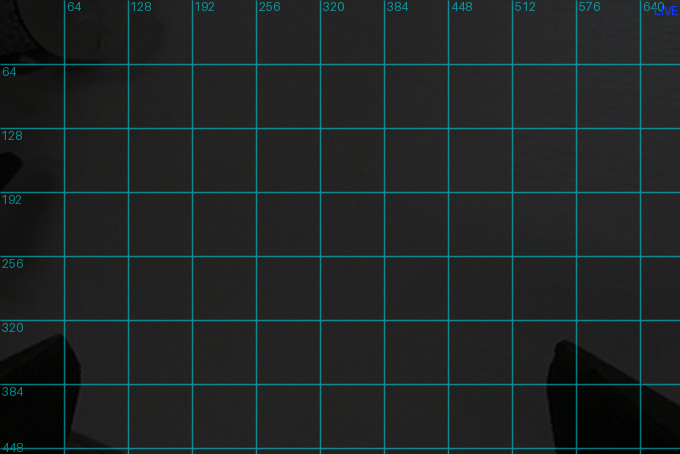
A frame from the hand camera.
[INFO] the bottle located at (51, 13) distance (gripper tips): 33.6 cm
